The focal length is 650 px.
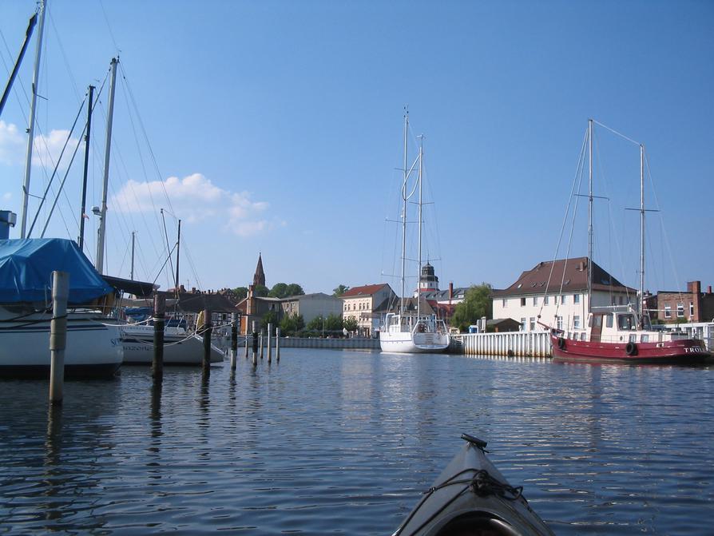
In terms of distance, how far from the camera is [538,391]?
74.3 ft

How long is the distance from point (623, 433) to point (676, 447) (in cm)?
168

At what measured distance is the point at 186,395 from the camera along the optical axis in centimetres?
1973

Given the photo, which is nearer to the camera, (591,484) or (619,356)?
(591,484)

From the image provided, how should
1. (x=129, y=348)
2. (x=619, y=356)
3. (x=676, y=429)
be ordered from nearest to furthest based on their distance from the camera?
(x=676, y=429), (x=129, y=348), (x=619, y=356)

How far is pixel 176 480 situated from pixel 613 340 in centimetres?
4351

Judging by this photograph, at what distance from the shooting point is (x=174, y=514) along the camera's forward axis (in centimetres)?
693

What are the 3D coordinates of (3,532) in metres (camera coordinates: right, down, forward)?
(-3.36, 2.52, 6.18)

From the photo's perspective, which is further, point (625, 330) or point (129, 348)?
point (625, 330)

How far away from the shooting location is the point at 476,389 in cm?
2358

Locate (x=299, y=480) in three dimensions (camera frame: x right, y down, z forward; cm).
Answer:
(-76, 280, 855)

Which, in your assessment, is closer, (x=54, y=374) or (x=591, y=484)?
(x=591, y=484)

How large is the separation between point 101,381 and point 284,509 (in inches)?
691

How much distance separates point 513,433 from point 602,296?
7073 centimetres

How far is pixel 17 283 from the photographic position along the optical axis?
20891 mm

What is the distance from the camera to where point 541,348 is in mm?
61844

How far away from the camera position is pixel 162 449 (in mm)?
10508

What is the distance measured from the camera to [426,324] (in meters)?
79.2

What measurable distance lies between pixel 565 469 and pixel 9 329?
18.6 m

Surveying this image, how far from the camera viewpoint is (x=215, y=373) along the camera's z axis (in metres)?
31.6

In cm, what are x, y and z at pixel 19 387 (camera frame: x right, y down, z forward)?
(-1020, 360, 1962)

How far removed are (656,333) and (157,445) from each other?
41.4m

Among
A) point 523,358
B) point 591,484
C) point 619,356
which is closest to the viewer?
point 591,484
